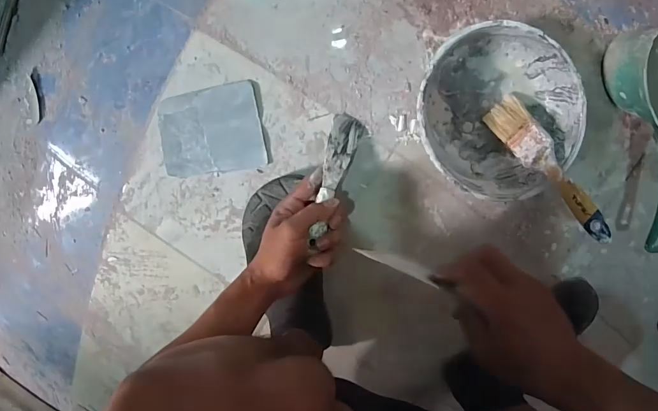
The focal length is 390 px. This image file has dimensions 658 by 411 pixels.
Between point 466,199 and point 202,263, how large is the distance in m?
0.391

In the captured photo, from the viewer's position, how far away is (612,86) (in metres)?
0.376

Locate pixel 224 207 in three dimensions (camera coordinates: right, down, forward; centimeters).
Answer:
(-14.5, 0.2, 53.2)

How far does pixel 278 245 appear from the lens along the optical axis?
0.416 metres

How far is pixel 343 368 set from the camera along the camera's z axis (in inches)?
23.54

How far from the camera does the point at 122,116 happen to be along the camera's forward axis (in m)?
0.500

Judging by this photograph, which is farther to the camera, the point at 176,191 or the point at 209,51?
the point at 176,191

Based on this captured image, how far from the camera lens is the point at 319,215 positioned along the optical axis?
431 millimetres

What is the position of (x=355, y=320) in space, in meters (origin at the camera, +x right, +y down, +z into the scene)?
(0.041, 0.178, 0.591)

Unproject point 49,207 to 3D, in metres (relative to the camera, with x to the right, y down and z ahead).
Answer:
(-0.497, -0.001, 0.567)

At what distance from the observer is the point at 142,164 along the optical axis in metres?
0.523

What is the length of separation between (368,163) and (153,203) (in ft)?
1.043

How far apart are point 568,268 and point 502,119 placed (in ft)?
0.840

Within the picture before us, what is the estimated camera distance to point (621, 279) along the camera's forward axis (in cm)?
49.3

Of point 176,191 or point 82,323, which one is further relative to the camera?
point 82,323

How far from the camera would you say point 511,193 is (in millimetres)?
414

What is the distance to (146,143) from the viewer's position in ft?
1.670

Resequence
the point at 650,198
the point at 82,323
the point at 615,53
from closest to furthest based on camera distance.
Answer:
the point at 615,53 → the point at 650,198 → the point at 82,323

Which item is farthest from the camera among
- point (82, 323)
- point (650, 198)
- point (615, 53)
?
point (82, 323)

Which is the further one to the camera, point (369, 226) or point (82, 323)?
point (82, 323)

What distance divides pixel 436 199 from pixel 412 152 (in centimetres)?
7.0

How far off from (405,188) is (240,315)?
25.5cm

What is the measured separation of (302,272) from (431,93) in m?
0.253
